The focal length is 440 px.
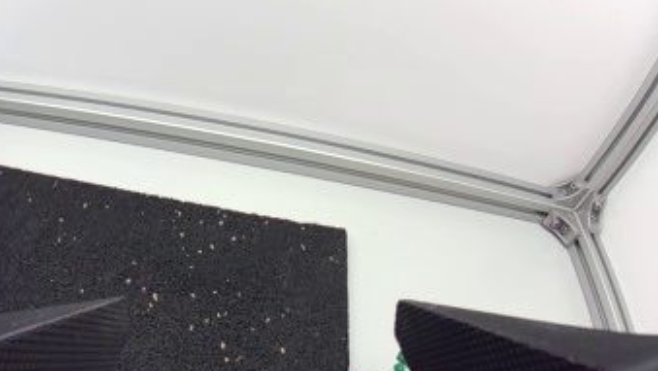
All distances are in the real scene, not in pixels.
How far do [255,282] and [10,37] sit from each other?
0.411m

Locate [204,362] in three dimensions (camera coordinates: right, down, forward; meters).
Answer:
(-0.095, 0.140, 0.319)

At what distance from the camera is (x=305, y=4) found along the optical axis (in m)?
0.419

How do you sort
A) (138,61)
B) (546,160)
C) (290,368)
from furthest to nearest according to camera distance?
1. (546,160)
2. (138,61)
3. (290,368)

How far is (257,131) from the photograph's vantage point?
49.5 cm

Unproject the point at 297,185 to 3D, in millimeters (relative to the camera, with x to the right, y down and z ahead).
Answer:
(-35, 0, 504)

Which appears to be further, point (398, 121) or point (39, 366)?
point (398, 121)

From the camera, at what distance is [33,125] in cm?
44.4

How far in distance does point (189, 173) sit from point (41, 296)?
212mm

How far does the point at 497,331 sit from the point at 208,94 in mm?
469

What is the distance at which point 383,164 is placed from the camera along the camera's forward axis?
0.519 metres

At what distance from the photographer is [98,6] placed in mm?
399

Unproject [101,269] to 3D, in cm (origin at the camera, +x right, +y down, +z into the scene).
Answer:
(-19.6, 7.3, 34.4)

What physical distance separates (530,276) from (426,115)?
0.792 ft

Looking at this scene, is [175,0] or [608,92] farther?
[608,92]

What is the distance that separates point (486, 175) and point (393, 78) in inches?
7.58

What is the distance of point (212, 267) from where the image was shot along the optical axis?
1.254 feet

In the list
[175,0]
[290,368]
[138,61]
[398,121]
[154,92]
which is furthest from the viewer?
[398,121]

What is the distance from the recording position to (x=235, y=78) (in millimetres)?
476

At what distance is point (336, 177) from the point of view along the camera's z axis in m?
0.523

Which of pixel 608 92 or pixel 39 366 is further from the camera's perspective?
pixel 608 92

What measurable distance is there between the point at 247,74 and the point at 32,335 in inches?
17.49

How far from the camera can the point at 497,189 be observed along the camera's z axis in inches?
21.89
